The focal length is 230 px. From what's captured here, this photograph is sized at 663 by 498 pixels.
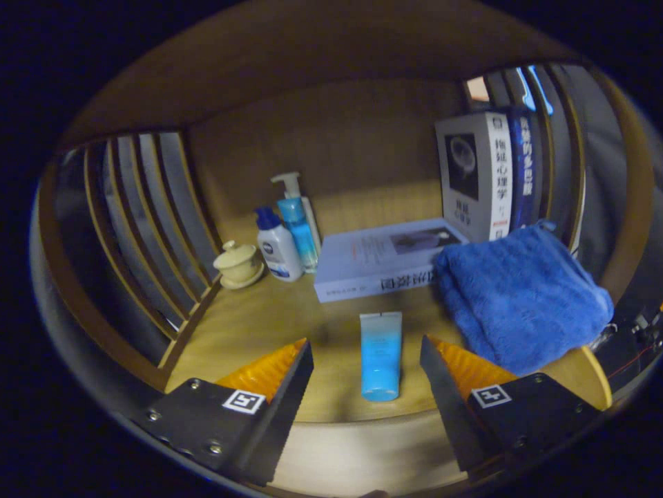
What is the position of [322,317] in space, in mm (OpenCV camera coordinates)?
(-13, 96, 265)

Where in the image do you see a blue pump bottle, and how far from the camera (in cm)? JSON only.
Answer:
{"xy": [298, 220], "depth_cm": 33.2}

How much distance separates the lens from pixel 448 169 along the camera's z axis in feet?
1.028

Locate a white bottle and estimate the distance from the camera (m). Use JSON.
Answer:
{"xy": [278, 245], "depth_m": 0.326}

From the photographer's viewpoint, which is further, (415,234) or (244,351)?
(415,234)

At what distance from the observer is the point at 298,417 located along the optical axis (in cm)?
14.4

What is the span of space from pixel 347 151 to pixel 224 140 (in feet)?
0.746

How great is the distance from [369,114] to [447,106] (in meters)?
0.149

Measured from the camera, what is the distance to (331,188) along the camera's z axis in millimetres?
379

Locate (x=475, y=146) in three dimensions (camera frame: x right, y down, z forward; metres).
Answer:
(0.173, -0.153, 0.214)

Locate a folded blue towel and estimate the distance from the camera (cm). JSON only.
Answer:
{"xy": [519, 305], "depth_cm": 13.1}

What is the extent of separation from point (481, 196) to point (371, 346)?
24.6cm

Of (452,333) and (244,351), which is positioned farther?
(244,351)

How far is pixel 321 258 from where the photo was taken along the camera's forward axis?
0.342 m

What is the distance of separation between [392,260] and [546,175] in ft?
0.818

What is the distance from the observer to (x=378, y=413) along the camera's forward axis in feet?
0.442

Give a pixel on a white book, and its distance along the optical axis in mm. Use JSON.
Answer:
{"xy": [379, 259], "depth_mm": 304}

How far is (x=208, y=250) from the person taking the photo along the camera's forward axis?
1.289ft

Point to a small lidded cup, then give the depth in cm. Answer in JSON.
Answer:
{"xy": [238, 263], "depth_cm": 34.2}

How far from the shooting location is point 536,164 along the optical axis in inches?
6.75

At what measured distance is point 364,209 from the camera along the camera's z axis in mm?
396

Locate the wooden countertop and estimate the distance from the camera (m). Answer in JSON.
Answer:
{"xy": [265, 325], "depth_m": 0.274}

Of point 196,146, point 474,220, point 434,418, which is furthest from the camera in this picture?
point 196,146
